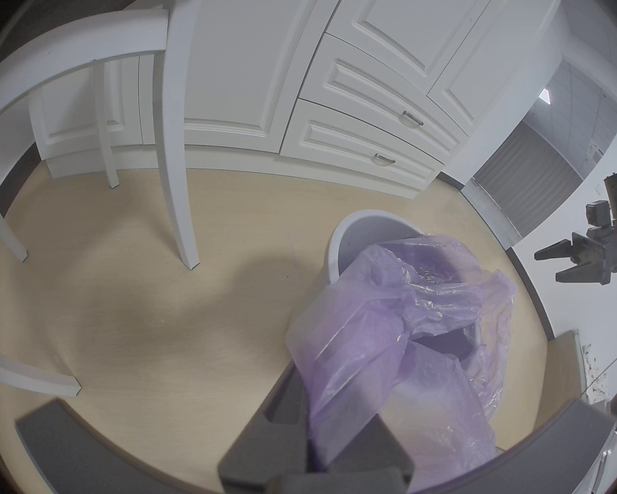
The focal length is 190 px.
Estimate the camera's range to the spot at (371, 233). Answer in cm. About 25.9 cm.
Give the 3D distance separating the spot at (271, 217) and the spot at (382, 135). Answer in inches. About 18.6 in.
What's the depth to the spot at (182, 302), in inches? About 11.7 in.
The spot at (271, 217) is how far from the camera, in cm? About 50.2 cm.
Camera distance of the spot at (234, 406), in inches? About 8.9 in.
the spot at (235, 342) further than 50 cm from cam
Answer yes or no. No.
